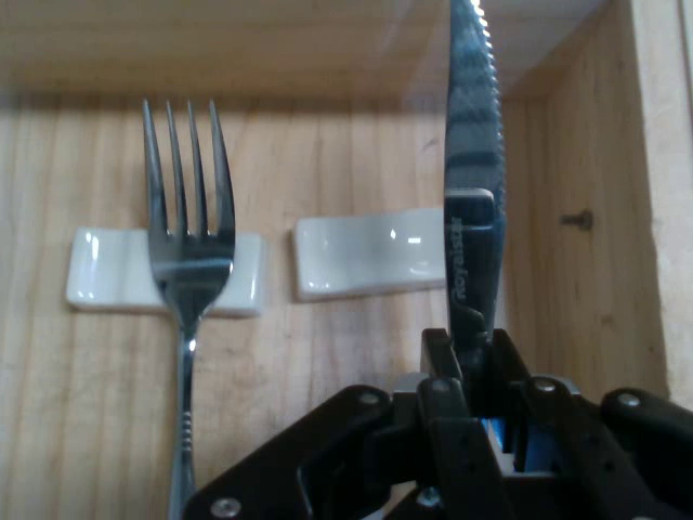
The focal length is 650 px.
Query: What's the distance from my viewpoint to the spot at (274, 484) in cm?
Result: 11 centimetres
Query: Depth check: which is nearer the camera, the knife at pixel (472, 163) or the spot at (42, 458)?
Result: the knife at pixel (472, 163)
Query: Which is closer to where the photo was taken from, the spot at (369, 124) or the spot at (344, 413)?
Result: the spot at (344, 413)
